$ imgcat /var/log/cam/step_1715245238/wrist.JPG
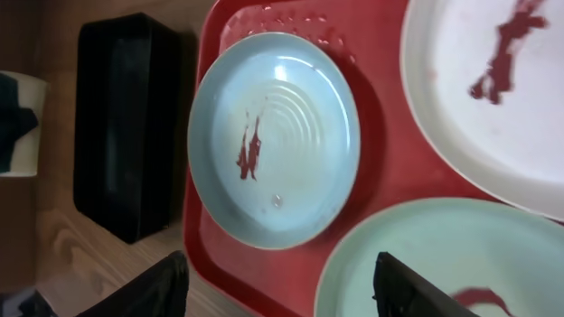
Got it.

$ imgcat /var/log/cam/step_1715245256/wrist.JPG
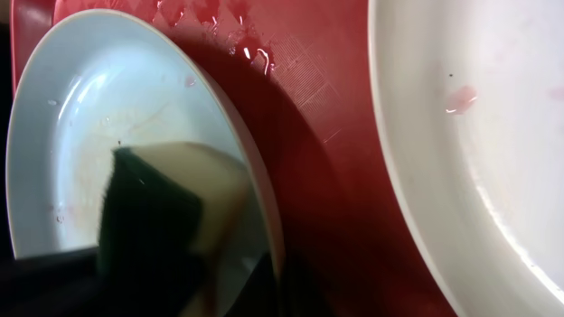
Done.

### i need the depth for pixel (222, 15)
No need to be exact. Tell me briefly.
Close to 0.10 metres.

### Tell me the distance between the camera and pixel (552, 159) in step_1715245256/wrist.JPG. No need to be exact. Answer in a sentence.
Pixel (552, 159) in step_1715245256/wrist.JPG sits about 0.06 metres away.

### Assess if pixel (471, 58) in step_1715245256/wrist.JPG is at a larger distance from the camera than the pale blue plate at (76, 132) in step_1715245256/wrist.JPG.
no

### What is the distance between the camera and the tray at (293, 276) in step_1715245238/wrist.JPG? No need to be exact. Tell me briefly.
Maybe 0.26 metres.

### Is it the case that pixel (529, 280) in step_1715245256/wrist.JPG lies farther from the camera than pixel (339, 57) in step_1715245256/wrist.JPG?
no

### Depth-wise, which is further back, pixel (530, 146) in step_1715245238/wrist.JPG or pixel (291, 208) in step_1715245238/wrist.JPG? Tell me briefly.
Pixel (291, 208) in step_1715245238/wrist.JPG, by depth.

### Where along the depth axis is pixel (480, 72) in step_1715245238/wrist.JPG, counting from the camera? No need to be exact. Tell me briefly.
Estimated at 0.17 metres.

